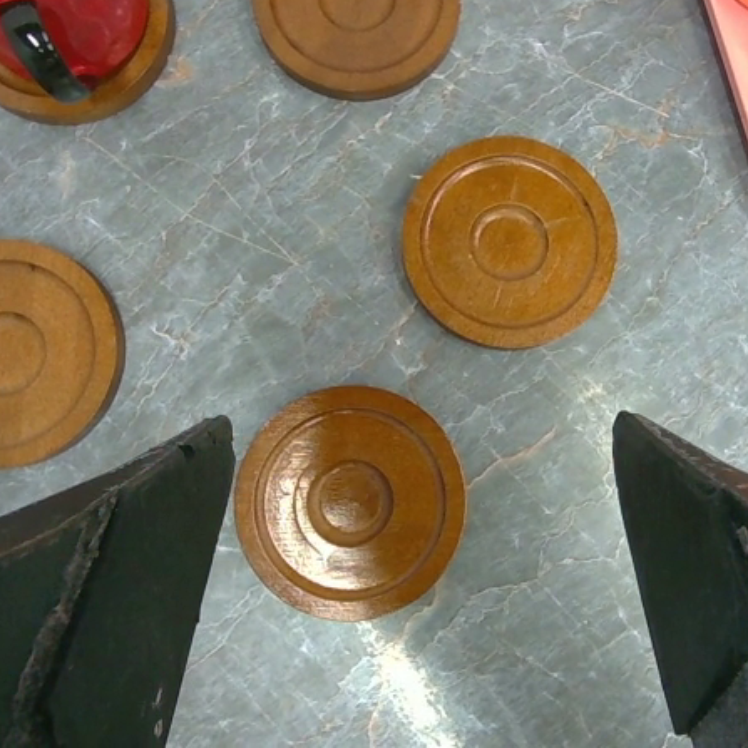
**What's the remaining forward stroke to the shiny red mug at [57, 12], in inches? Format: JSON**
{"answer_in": 8.0}

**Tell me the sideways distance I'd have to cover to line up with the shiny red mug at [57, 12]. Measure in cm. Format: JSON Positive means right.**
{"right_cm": -15.4}

